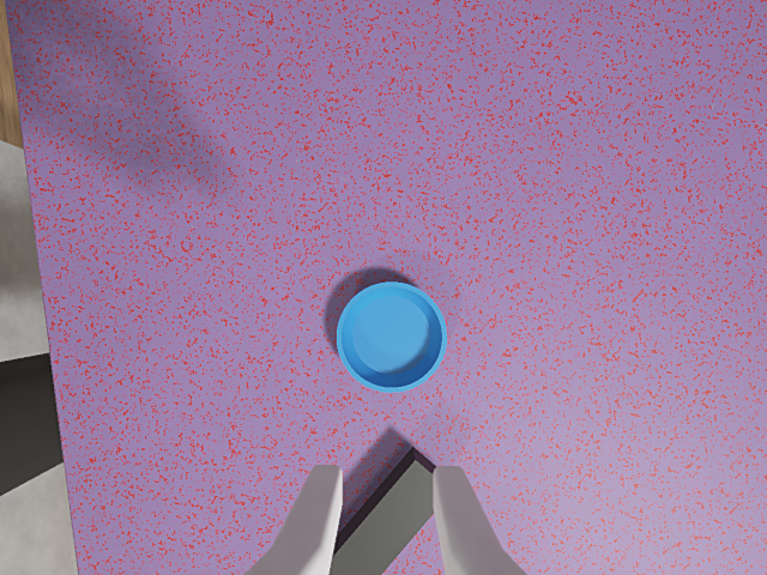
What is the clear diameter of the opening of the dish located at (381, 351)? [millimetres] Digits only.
47

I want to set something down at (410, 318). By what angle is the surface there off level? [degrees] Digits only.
0

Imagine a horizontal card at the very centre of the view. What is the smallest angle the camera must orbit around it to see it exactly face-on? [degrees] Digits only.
0

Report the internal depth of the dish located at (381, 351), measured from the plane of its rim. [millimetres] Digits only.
10

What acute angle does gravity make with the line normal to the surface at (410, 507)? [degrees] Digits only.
0

